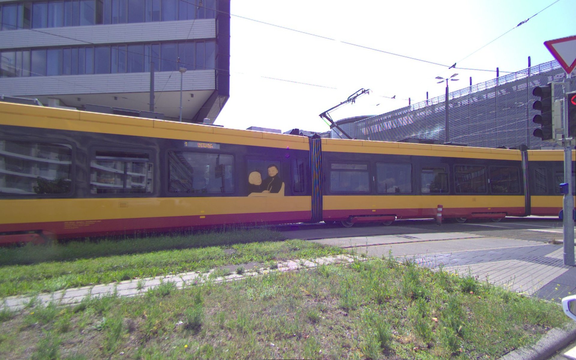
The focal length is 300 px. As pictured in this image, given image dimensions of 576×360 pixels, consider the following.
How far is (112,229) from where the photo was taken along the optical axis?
757cm

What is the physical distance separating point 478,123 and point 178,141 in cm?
6880

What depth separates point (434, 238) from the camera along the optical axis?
323 inches

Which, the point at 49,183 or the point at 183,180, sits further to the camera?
the point at 183,180

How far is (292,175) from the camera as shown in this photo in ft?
33.9

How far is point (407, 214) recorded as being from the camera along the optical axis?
1212 cm

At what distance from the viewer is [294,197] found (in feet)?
33.9

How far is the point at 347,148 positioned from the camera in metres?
11.4

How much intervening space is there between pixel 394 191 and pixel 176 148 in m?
8.29

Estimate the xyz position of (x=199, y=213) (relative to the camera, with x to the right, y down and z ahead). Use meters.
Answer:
(-2.66, 0.88, 8.63)

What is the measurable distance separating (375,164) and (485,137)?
202ft

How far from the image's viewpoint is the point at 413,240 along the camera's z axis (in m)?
8.04

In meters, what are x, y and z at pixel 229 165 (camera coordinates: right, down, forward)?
(-2.40, -0.62, 11.60)

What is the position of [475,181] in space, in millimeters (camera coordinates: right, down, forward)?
(10282, -59, 16356)

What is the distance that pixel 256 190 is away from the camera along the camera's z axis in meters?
9.61

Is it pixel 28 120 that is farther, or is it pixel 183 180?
pixel 183 180

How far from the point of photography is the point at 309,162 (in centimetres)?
1089

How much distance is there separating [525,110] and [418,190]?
57.8 metres

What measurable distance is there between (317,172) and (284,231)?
2541 mm

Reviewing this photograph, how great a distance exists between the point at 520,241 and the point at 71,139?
11.8m

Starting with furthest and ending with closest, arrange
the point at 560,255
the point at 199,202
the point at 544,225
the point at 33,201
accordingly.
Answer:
1. the point at 544,225
2. the point at 199,202
3. the point at 33,201
4. the point at 560,255

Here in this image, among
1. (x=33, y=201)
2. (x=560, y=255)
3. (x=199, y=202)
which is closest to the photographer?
(x=560, y=255)

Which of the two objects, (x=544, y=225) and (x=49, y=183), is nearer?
(x=49, y=183)
